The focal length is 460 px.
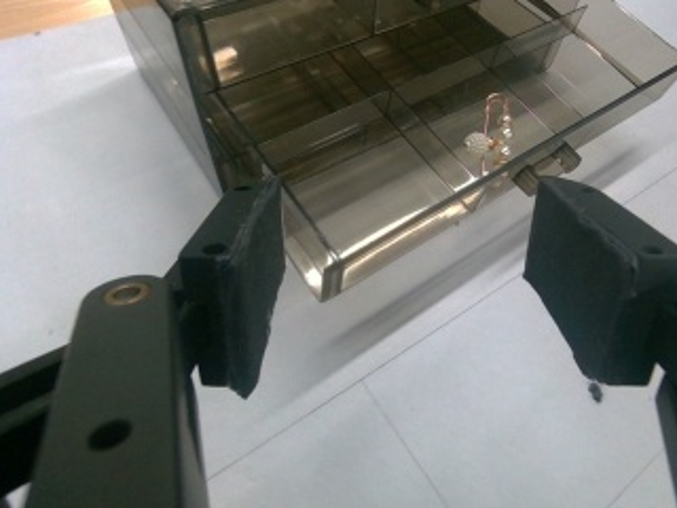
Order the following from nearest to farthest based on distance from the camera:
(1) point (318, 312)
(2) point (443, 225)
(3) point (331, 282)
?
(3) point (331, 282) → (2) point (443, 225) → (1) point (318, 312)

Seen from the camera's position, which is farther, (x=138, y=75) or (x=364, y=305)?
(x=138, y=75)

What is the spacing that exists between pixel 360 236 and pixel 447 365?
7.5 cm

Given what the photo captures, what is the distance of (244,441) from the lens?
0.579 ft

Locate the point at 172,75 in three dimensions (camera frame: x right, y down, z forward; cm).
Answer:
(-6.6, -7.2, 19.0)

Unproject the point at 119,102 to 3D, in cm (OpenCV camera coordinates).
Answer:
(-12.5, -8.7, 27.5)

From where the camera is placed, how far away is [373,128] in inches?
9.65

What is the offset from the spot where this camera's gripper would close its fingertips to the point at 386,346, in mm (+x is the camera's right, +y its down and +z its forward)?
(7, 44, 91)

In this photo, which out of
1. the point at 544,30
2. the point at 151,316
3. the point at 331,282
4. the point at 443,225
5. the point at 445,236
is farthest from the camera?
the point at 544,30

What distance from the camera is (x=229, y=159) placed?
0.207 metres

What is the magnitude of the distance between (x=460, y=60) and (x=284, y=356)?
0.180 meters

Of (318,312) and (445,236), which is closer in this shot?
(318,312)

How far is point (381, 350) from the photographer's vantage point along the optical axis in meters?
0.196

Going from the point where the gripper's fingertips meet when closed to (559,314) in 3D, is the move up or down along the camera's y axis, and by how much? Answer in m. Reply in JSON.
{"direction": "down", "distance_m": 0.018}

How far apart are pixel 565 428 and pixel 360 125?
0.170 m

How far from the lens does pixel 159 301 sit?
0.245ft

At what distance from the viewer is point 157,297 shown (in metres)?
0.076

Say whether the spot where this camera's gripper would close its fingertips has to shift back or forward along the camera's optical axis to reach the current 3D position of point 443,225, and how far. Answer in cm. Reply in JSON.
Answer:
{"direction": "forward", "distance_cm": 7.9}

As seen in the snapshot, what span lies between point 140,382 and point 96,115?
0.836 feet

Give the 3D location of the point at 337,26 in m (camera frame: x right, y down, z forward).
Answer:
(0.000, -0.092, 0.186)

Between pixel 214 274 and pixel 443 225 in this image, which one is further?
pixel 443 225

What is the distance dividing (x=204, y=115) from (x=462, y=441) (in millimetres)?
162

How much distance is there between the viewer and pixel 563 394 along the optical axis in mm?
186

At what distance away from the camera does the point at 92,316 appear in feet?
0.237

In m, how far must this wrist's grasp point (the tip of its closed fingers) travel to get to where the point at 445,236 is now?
0.128

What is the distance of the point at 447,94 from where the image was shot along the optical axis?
258mm

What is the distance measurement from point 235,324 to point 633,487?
175 mm
